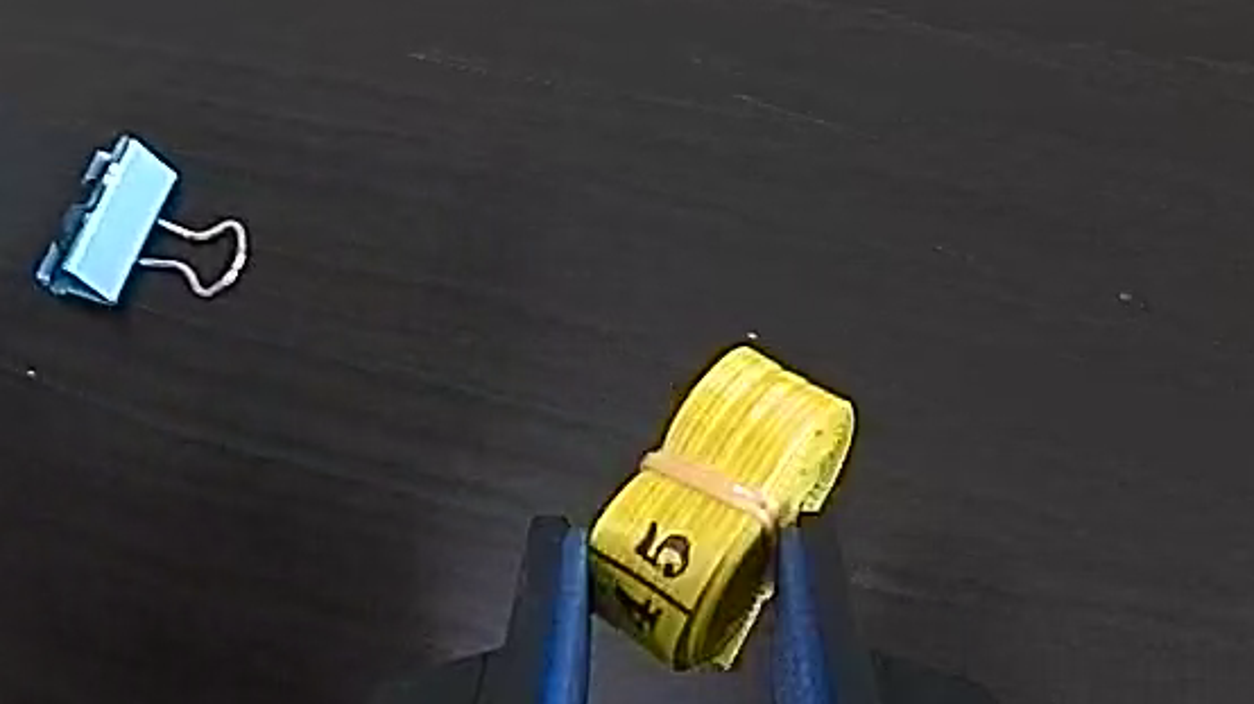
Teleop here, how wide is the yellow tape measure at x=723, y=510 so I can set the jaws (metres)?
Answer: 0.014 m
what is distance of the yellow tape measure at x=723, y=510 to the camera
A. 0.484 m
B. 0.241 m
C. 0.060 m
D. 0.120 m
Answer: D.
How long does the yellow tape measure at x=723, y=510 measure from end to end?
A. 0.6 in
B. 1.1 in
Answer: B.
